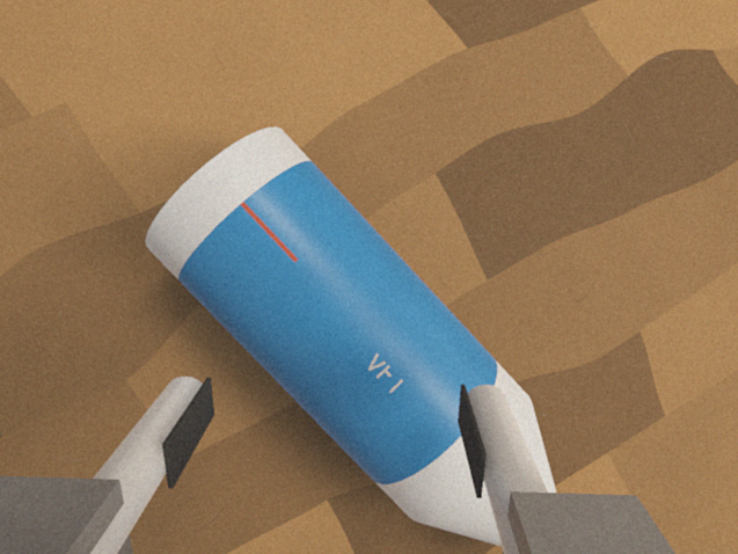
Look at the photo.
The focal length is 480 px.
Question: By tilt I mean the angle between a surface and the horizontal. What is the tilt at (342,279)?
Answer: approx. 14 degrees

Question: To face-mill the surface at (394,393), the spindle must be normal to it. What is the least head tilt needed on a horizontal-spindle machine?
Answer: approx. 82 degrees

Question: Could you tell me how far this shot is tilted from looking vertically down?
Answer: approx. 8 degrees

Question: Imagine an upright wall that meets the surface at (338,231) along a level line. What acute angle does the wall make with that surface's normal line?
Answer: approx. 36 degrees

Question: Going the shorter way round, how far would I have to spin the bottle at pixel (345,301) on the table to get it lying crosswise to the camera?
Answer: approx. 47 degrees

